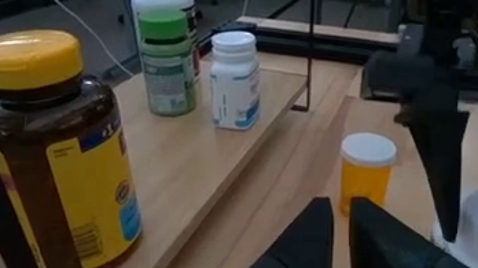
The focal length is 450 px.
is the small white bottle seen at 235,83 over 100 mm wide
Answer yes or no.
No.
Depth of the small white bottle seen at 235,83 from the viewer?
403 mm.
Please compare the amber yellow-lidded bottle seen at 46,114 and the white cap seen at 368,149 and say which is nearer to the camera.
The amber yellow-lidded bottle.
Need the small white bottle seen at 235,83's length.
89 mm.
